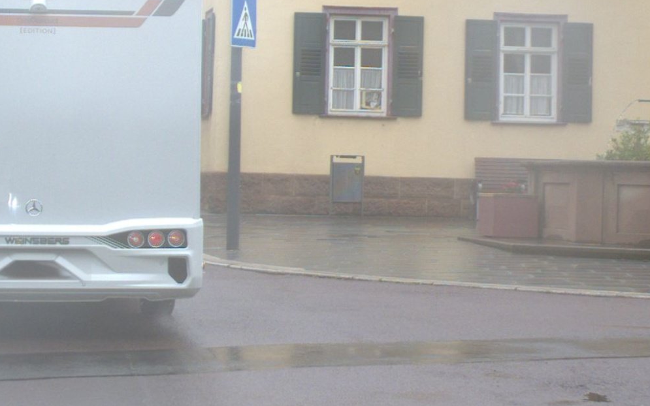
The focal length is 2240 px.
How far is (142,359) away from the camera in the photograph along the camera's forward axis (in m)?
14.5

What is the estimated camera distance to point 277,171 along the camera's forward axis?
34.0m

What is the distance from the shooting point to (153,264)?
572 inches

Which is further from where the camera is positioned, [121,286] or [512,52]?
[512,52]

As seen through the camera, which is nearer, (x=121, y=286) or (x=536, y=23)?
(x=121, y=286)

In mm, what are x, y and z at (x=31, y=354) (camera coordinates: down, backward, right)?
(969, -14418, -1894)

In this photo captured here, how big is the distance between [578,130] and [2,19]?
69.3 ft

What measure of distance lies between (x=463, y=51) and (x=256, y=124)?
135 inches

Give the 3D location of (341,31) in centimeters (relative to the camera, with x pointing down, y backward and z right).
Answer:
(-261, -3415, 25)

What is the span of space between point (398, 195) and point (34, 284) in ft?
66.2

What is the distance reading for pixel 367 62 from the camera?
129 ft

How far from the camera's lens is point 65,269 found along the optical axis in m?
14.4

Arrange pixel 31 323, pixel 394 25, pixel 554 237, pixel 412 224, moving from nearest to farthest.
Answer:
pixel 31 323 < pixel 554 237 < pixel 412 224 < pixel 394 25

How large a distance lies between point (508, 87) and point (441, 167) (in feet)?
5.27

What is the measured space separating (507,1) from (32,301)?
21007mm

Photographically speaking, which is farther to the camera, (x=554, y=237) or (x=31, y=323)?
(x=554, y=237)

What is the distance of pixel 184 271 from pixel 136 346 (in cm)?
58

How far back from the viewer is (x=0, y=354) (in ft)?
47.0

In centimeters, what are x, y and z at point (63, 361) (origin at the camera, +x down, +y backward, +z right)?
(102, -1447, -170)

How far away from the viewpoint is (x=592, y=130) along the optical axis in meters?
34.7

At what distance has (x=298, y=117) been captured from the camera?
34.1 metres

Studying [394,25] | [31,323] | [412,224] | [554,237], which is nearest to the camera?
[31,323]

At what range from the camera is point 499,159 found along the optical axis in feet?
113
